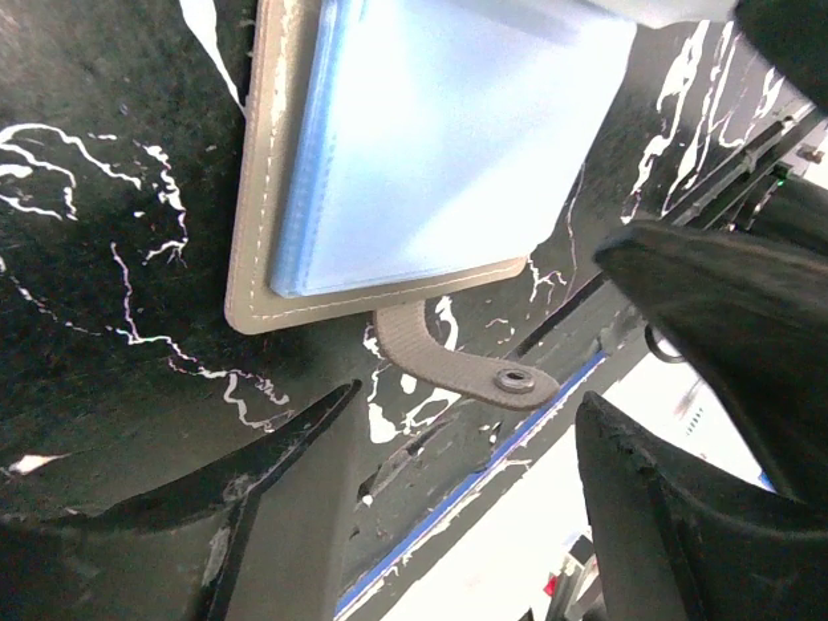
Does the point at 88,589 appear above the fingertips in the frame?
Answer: no
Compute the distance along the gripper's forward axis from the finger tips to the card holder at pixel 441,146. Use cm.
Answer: ~1.7 centimeters
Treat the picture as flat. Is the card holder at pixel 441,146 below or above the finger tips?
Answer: above
